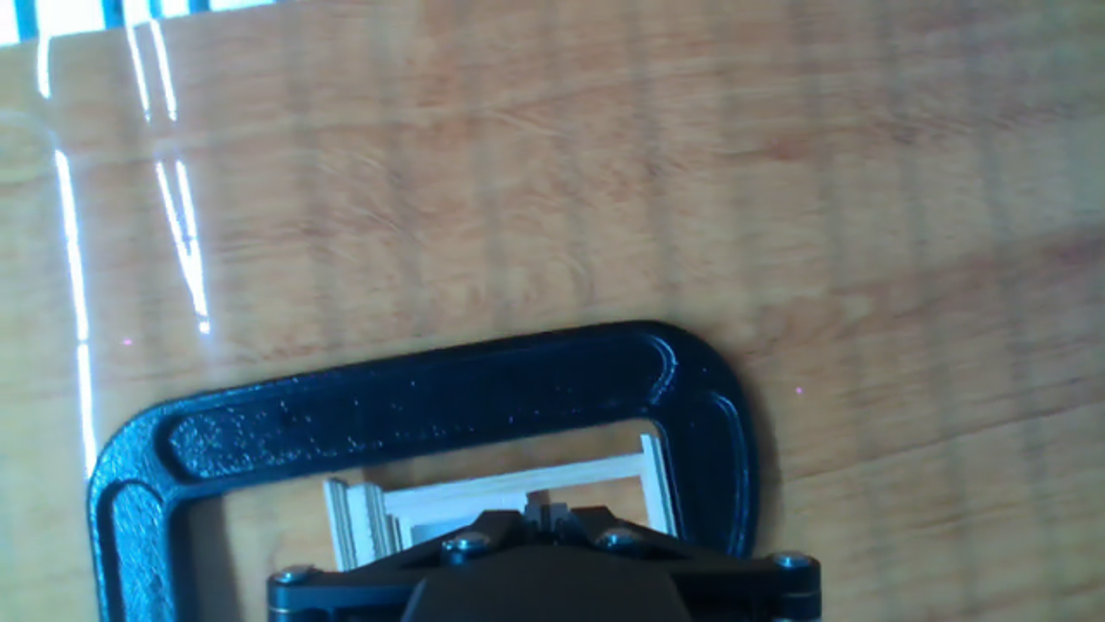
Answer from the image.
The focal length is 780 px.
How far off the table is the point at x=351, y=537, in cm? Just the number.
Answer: 2.2
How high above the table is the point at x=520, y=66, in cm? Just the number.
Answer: 0.0
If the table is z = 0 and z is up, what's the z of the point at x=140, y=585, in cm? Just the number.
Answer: 1.6
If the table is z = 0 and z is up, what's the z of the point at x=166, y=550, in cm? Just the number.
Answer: 1.6
